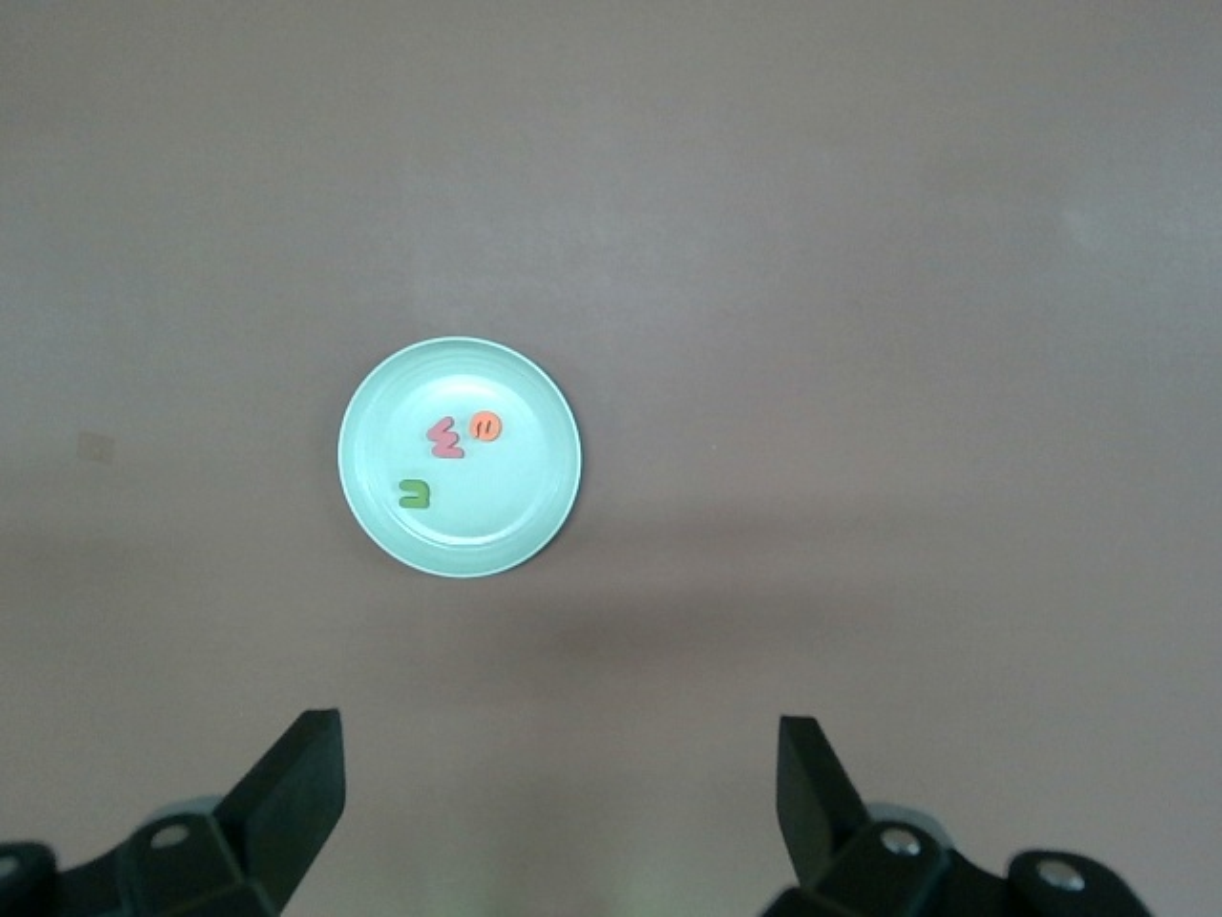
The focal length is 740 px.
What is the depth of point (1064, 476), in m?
0.633
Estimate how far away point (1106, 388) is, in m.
0.624
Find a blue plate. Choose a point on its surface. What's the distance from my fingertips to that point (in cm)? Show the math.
Where the fingertips would meet: at (567, 730), depth: about 16.4 cm
Blue plate: at (461, 447), depth: about 62.3 cm
Ahead = object depth - fingertip depth = 62.3 - 16.4 = 45.9 cm
Right of the fingertips: about -11.9 cm
Down from the fingertips: about -7.1 cm
Total distance = sqrt(ahead^2 + right^2 + down^2) = sqrt(45.9^2 + (-11.9)^2 + (-7.1)^2) = 47.9 cm
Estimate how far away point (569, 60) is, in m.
0.589
